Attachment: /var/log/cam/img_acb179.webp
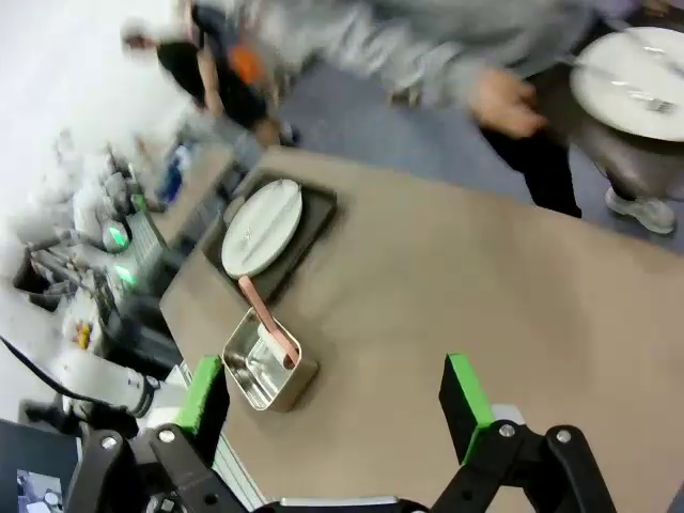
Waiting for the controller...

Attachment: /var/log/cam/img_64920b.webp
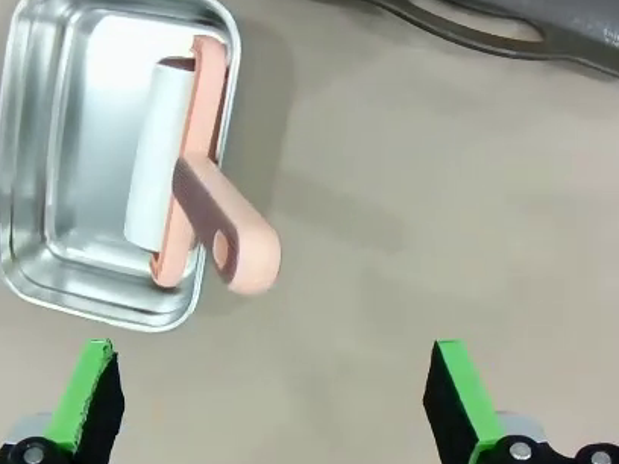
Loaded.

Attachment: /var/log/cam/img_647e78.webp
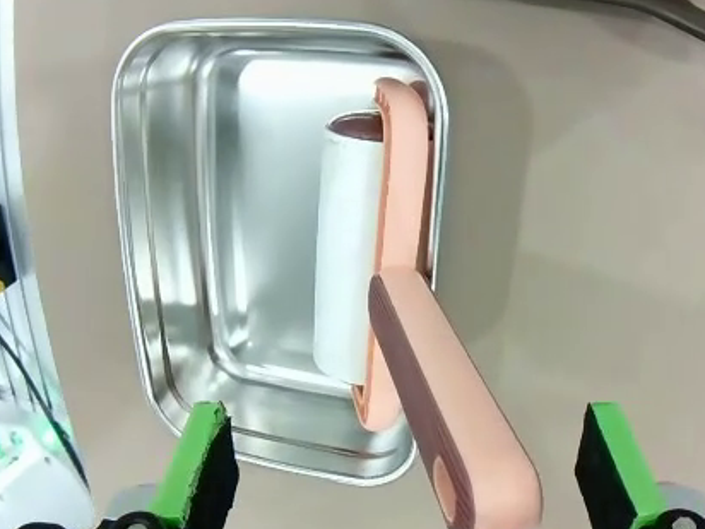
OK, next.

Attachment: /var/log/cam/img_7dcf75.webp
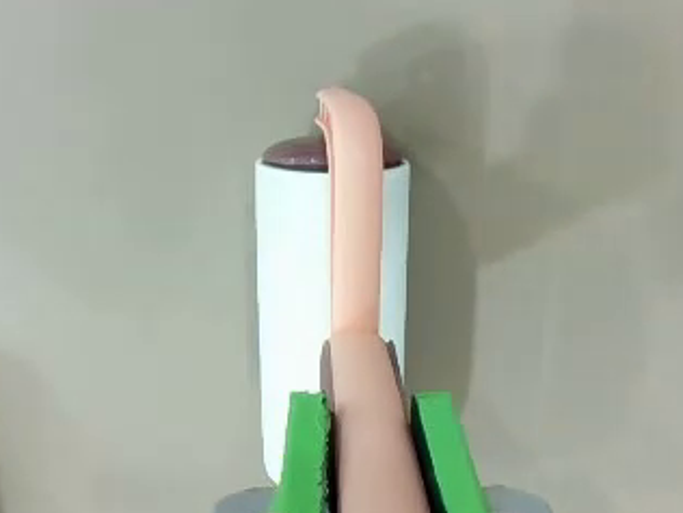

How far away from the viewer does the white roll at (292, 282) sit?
0.208 meters
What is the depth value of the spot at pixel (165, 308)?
0.292 meters
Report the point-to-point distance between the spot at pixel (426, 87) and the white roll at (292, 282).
0.075 meters
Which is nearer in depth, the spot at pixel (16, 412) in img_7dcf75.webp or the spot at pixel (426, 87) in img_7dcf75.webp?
the spot at pixel (426, 87) in img_7dcf75.webp
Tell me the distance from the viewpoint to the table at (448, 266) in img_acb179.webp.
0.549 meters
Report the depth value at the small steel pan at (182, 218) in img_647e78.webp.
0.279 meters
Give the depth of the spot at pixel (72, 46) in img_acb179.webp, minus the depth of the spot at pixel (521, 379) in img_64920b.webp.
2.802 meters
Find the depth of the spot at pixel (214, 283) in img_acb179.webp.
0.931 meters
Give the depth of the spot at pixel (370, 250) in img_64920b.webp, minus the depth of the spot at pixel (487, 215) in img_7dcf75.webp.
0.101 meters
